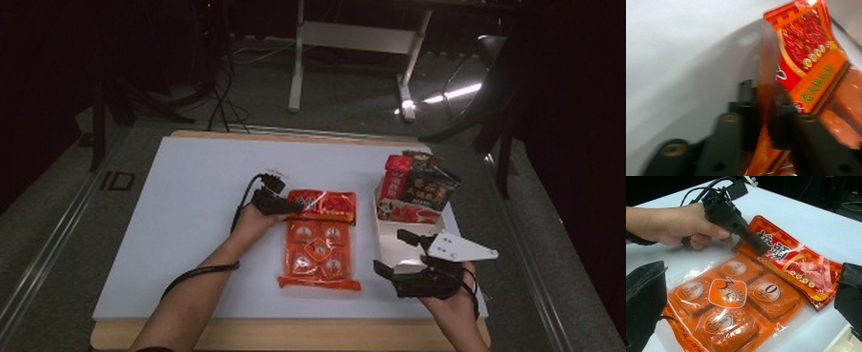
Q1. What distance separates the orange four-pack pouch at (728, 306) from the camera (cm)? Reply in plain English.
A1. It's roughly 26.4 centimetres from the lens.

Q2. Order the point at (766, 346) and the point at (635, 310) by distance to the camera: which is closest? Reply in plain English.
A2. The point at (635, 310).

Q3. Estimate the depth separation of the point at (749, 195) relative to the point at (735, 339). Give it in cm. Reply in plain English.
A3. Estimated 35.9 centimetres.

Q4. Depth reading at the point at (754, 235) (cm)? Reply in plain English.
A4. The depth is 34.2 centimetres.

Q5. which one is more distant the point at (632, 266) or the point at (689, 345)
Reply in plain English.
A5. It's the point at (632, 266).

